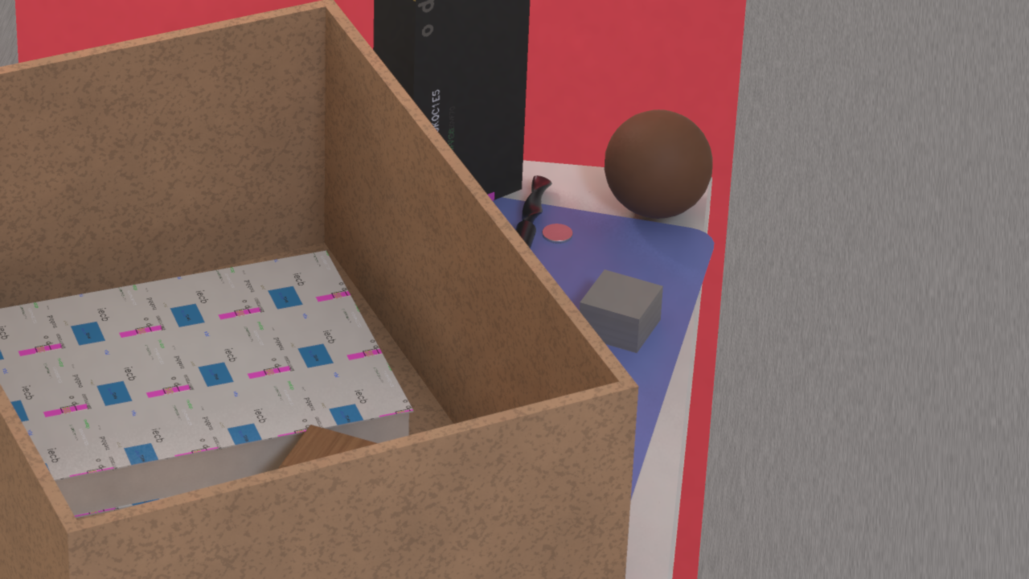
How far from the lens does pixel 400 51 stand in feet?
6.995

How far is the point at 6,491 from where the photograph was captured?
1.792 m

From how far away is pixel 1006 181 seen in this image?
3.469 metres

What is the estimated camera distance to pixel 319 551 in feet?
5.802

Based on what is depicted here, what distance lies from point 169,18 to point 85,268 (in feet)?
1.781

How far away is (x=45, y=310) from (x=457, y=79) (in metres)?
0.286

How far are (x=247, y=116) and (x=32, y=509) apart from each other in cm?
41.8

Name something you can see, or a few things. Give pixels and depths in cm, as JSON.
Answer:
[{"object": "ball", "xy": [658, 164], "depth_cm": 217.4}]

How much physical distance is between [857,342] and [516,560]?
1454 millimetres

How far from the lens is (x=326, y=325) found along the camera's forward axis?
6.769 ft

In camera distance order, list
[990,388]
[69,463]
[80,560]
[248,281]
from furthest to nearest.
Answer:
[990,388] → [248,281] → [69,463] → [80,560]

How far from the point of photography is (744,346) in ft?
10.623

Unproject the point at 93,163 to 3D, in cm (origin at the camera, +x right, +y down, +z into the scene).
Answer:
(-24.2, -7.2, 207.4)

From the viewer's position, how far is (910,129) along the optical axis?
139.22 inches

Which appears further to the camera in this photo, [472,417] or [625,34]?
[625,34]

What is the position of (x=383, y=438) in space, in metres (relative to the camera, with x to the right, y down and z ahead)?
(-0.073, 0.083, 2.008)

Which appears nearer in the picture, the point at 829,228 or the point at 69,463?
the point at 69,463

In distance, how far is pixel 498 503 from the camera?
1803 mm
